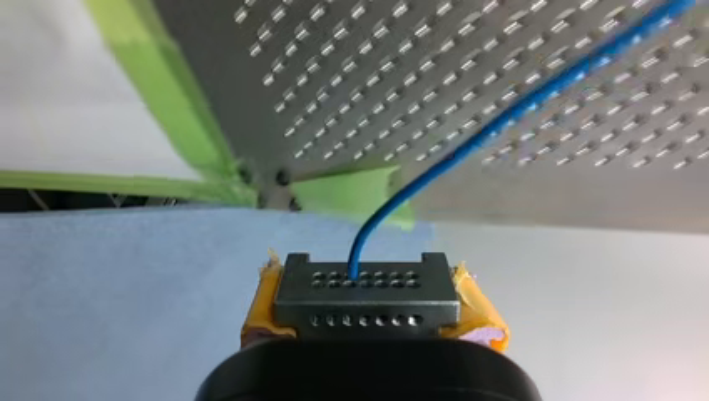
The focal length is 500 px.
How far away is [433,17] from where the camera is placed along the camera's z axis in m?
0.236

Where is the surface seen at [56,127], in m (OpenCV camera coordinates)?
(-0.222, -0.064, 0.373)

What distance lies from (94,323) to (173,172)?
233mm

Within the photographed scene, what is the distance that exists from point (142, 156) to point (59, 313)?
0.244m

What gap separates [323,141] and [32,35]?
183 millimetres

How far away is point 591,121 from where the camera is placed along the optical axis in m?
0.266

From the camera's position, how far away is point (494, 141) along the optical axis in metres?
0.291

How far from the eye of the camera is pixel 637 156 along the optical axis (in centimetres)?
28.0

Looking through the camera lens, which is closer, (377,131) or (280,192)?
(377,131)

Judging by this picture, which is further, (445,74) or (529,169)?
(529,169)

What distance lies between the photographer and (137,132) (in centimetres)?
35.6

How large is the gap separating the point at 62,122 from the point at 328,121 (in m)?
0.204

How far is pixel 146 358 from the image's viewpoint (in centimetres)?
55.6

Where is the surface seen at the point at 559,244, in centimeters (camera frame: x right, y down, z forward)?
(23.0, 3.4, 57.3)

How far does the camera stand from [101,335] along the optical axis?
1.754 feet

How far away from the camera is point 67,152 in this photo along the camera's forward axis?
1.308 feet

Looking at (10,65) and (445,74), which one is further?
(10,65)
